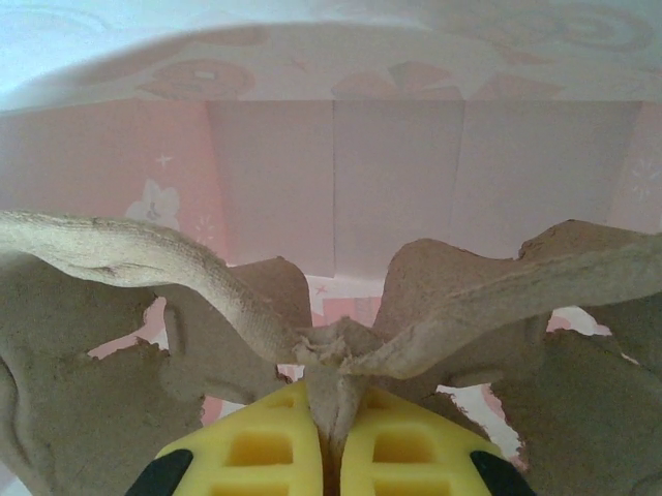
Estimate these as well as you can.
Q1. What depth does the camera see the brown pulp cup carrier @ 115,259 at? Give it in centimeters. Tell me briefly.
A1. Looks like 7.6 cm.

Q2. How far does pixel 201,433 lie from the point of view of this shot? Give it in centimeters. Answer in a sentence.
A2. It's 6.9 cm away.

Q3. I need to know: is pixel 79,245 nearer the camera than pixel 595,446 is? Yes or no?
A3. yes

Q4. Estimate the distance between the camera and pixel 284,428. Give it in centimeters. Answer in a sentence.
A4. It's 7.1 cm away.

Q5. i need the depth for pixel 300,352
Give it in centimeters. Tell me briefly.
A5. 7.0 cm.

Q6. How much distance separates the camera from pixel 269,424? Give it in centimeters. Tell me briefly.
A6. Around 7.2 cm.

